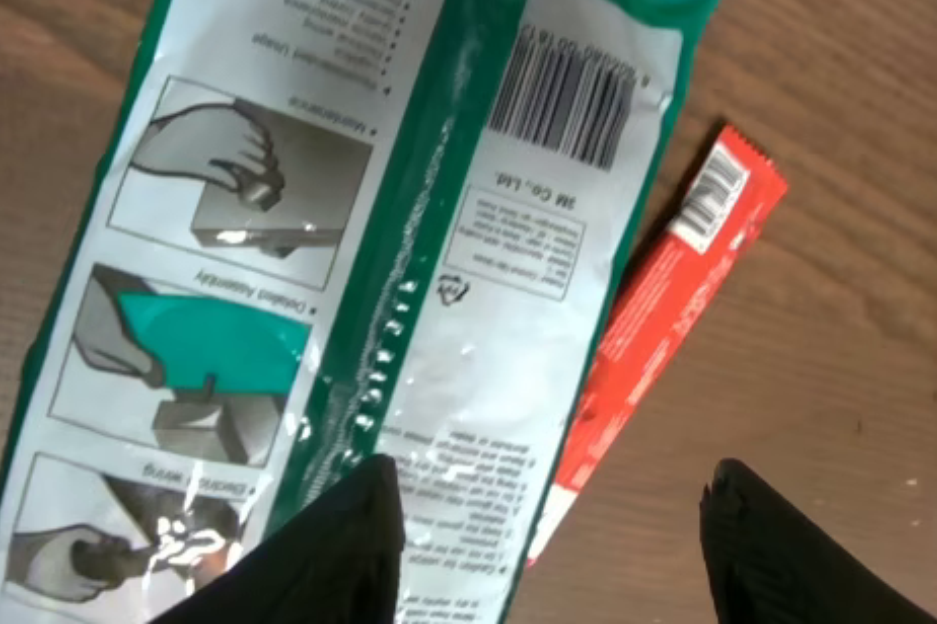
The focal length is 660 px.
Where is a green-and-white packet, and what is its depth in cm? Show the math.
Location: (362, 242)
Endpoints: (86, 209), (595, 355)
Size in the image = sqrt((595 - 86)^2 + (355 - 209)^2) = 530 px
True size: about 13.3 cm
Depth = focal length * true size / size in the image = 660 * 13.3 / 530 = 16.6 cm
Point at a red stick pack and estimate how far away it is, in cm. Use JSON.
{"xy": [666, 319], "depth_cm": 20.8}
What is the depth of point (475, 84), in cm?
17.4
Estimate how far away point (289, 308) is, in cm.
16.4
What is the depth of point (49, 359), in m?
0.151
